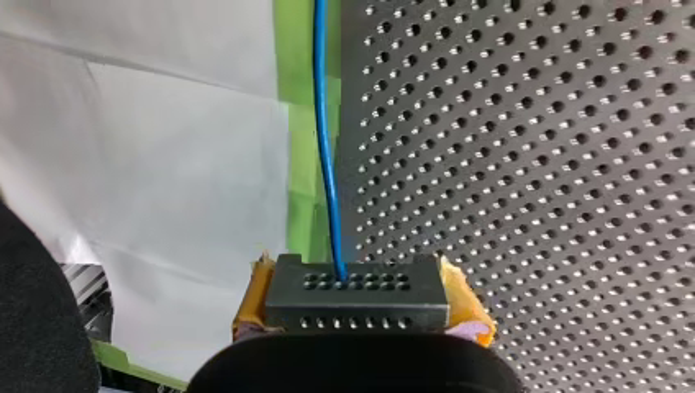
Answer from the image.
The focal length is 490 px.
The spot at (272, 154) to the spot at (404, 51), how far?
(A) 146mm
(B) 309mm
A
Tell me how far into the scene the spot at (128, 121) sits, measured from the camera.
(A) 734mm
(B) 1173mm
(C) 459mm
C
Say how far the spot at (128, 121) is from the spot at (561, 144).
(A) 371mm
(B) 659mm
A
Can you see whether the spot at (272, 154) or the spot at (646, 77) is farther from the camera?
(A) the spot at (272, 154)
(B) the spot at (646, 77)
A
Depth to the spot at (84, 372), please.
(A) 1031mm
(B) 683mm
B
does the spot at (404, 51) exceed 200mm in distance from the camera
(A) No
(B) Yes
B
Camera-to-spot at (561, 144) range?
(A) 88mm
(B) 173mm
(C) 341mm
C
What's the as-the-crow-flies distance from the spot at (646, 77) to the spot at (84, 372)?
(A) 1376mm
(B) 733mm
B
